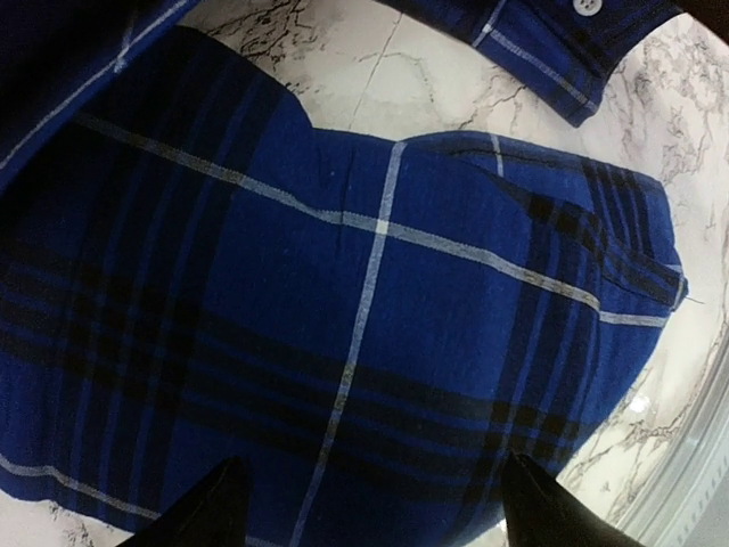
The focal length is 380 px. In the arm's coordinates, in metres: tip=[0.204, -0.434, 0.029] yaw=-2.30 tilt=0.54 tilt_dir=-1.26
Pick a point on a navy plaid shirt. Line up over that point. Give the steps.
Navy plaid shirt: at (366, 316)
Where the gripper would land: (368, 471)
Gap right in the picture ≈ 0.000 m
Gap up in the picture ≈ 0.044 m
Picture right, in the arm's axes = (cos(yaw), sin(yaw)) = (cos(-2.30), sin(-2.30)) = (-0.666, -0.746)
Picture up, in the arm's axes = (-sin(yaw), cos(yaw)) = (0.746, -0.666)
Move = gap right × picture right + gap up × picture up = 0.000 × (-0.666, -0.746) + 0.044 × (0.746, -0.666) = (0.033, -0.029) m
New position = tip + move = (0.204, -0.434) + (0.033, -0.029) = (0.237, -0.463) m
Length of the move = √(0.033² + (-0.029)²) = 0.044 m
Lined up before the move (within 0.02 m)? 0.044 ≥ 0.02, so no
